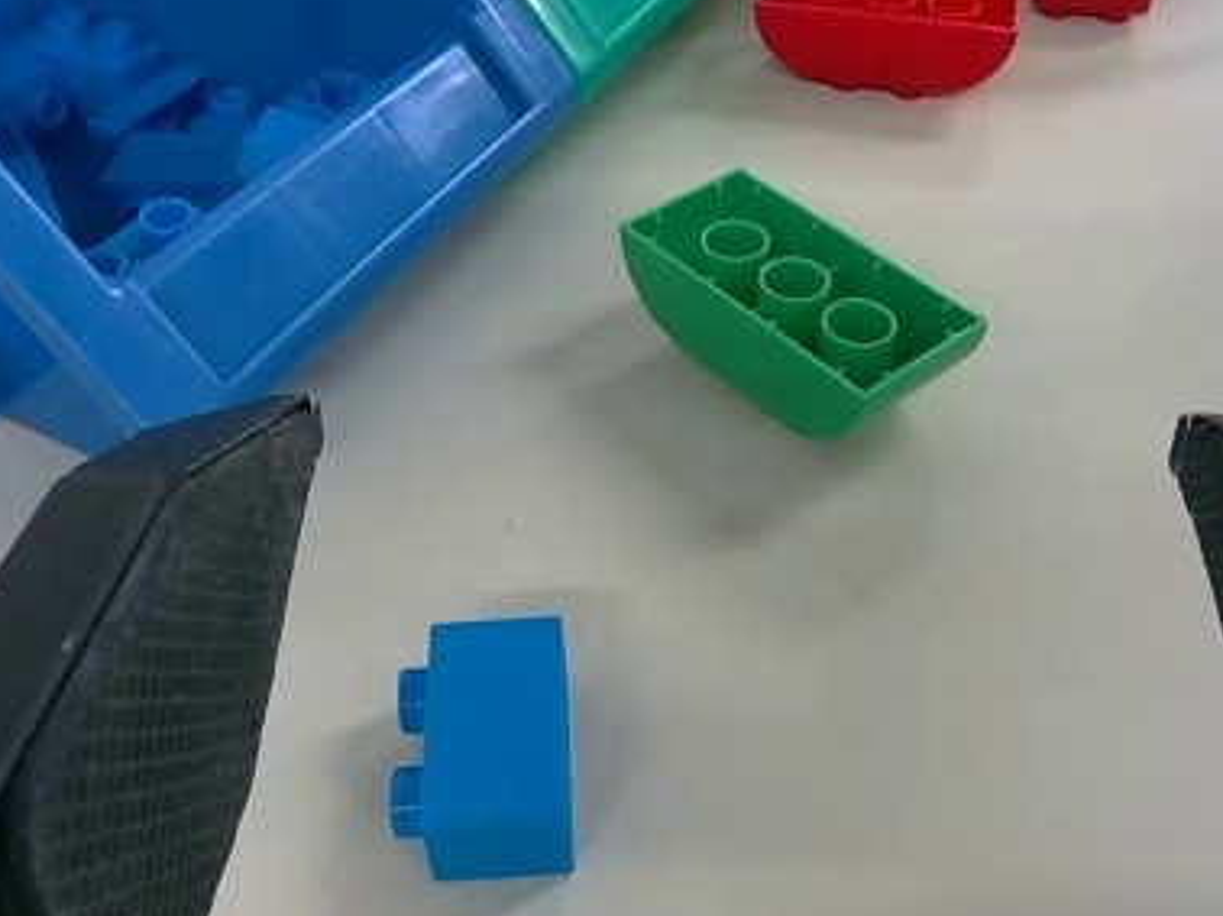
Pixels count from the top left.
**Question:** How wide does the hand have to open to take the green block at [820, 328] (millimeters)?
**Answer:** My estimate is 33mm.

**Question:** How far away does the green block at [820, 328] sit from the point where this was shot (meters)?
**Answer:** It's about 0.221m away.

